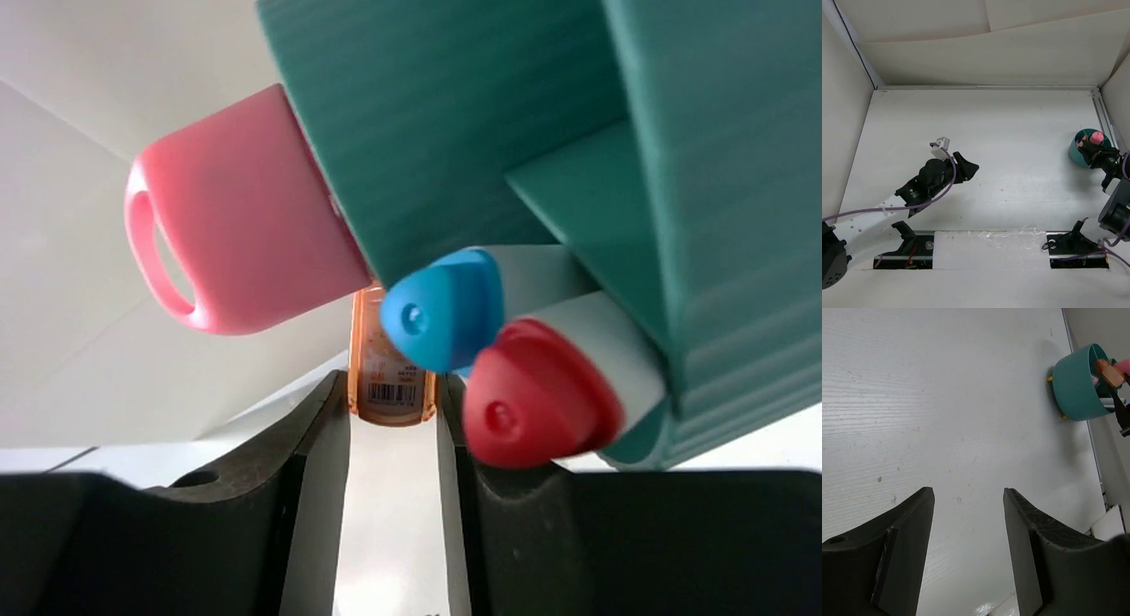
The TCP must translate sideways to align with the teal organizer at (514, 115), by 2.0 cm to the right.
